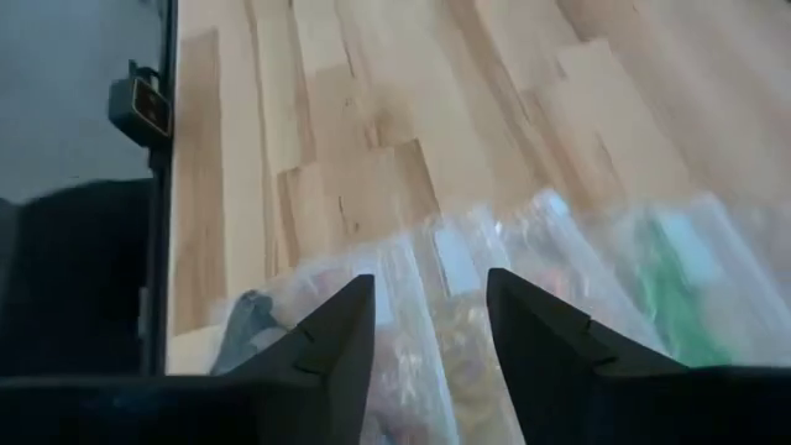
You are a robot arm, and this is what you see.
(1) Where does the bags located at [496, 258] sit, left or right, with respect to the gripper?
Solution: Right
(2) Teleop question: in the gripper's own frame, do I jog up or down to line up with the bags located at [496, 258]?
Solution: Down
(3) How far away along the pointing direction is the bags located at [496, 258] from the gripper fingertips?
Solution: 14.0 cm
